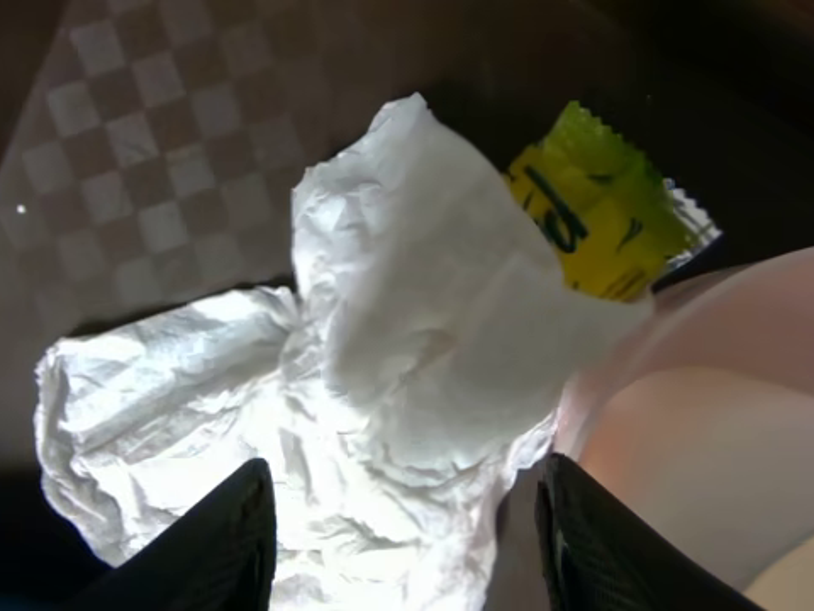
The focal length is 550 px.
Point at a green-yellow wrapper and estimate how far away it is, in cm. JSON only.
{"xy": [589, 213], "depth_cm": 12.2}
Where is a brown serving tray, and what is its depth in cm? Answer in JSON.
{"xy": [114, 187], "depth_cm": 15.1}
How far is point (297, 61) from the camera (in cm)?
14.6
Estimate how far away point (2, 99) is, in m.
0.146
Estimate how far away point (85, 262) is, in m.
0.154
